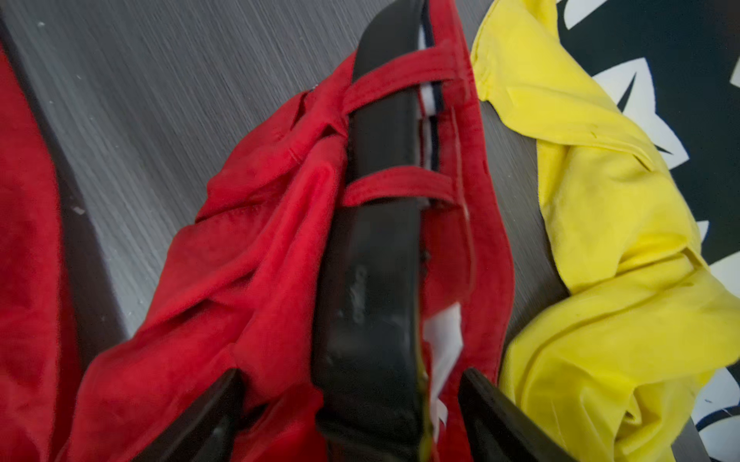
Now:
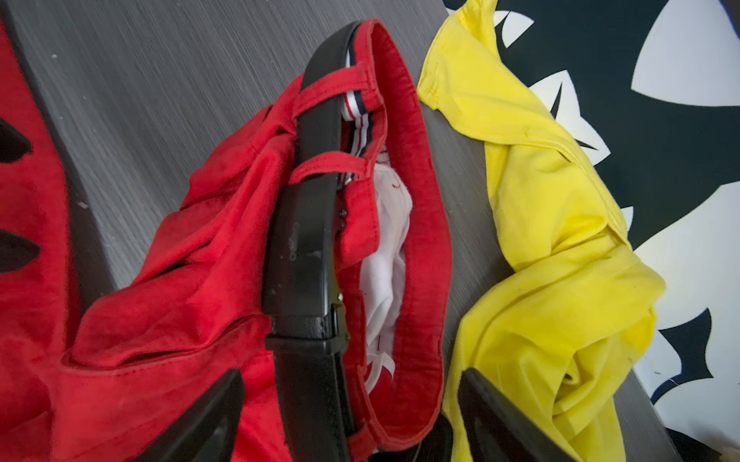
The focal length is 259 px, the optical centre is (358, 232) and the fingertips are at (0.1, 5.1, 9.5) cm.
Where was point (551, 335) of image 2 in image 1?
[613, 369]
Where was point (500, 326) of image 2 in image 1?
[552, 354]
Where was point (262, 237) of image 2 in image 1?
[312, 284]
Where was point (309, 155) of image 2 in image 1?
[371, 167]
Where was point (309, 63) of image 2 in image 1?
[362, 41]
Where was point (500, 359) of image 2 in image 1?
[555, 393]
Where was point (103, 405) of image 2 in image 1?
out of view
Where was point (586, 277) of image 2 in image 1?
[664, 307]
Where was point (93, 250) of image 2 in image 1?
[91, 265]
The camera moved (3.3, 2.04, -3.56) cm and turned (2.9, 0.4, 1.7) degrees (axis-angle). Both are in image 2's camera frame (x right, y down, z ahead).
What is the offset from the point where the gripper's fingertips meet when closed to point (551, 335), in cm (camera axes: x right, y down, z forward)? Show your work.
Match in image 1: (613, 369)
Lens distortion: small
With the camera's turn undone = (613, 369) rotated by (-2.9, -0.4, -1.7) degrees = (621, 377)
Disparity in x = 621 − 551 = 70 px
Pixels from centre = 621 − 358 = 263 px
Depth = (focal length × move right − pixels from centre × move ahead) ÷ disparity = (259 × 3.3 − 263 × (-3.56)) ÷ 70 = (854.7 − (-936.28)) ÷ 70 = 1790.98 ÷ 70 = 25.6 cm
Right of the camera ≈ 19.2 cm
Down from the camera ≈ 9.5 cm
From the fingertips = (right, down, depth) − fingertips = (19.2, 9.5, 25.6) − (0.1, 5.1, 9.5) = (19.1, 4.4, 16.1) cm
Would closing now pinch that exact spot? no
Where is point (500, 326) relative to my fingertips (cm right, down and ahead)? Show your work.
Match in image 1: (552, 354)
Lens distortion: small
With the camera's turn undone = (552, 354) rotated by (-2.9, -0.4, -1.7) degrees = (558, 364)
Disparity in x = 558 − 500 = 58 px
Pixels from centre = 558 − 358 = 200 px
Depth = (focal length × move right − pixels from centre × move ahead) ÷ disparity = (259 × 3.3 − 200 × (-3.56)) ÷ 58 = (854.7 − (-712)) ÷ 58 = 1566.7 ÷ 58 = 27.0 cm
Right of the camera ≈ 14.9 cm
Down from the camera ≈ 9.2 cm
From the fingertips = (right, down, depth) − fingertips = (14.9, 9.2, 27.0) − (0.1, 5.1, 9.5) = (14.8, 4.1, 17.5) cm
Would closing now pinch that exact spot? no
